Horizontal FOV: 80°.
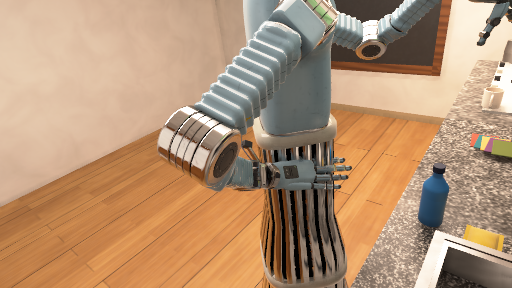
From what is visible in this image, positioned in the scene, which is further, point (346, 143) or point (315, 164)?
point (346, 143)

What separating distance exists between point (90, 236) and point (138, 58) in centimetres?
227.5

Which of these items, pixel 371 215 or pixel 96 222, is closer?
pixel 371 215

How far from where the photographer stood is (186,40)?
434.0cm

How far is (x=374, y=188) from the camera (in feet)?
8.42

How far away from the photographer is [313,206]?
88.6cm

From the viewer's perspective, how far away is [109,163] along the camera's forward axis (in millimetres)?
3566

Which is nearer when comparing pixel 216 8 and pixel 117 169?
pixel 117 169

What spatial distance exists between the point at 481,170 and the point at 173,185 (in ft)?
8.15

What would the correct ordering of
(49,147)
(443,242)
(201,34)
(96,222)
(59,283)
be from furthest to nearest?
(201,34), (49,147), (96,222), (59,283), (443,242)

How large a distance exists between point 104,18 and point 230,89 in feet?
12.04

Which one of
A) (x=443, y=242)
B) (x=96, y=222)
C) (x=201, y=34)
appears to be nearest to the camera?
(x=443, y=242)

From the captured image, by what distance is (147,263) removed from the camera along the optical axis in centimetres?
215.9

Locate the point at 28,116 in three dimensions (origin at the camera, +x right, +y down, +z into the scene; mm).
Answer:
(-2279, -276, 3067)

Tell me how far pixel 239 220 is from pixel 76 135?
7.442 feet

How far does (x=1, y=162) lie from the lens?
297.3 cm

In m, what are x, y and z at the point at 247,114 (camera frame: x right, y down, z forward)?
(-0.012, -0.043, 0.450)

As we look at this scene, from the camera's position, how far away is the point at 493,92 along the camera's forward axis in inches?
60.89

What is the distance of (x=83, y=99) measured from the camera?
343.6cm

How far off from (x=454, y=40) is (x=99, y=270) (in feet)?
11.99

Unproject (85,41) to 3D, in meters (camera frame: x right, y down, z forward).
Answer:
(-1.854, -1.115, 3.329)

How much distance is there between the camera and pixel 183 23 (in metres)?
4.24

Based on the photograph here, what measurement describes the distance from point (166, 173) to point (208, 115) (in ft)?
9.62
